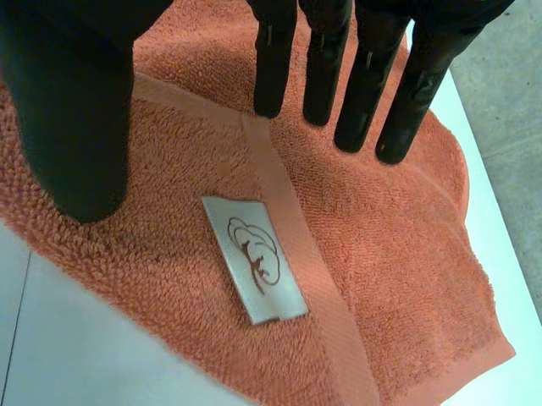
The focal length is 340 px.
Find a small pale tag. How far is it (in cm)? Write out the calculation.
Pixel: (268, 289)
Edge pixels: (231, 200), (280, 319)
Size in the image = sqrt((280 - 231)^2 + (319 - 200)^2) = 129 px
Physical size ≈ 5.6 cm
Depth = focal length * physical size / size in the image = 340 * 5.6 / 129 = 14.8 cm
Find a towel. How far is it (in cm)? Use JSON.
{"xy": [400, 327], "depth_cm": 19.9}
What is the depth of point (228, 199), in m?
0.150
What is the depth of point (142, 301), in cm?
11.2
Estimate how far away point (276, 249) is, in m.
0.157
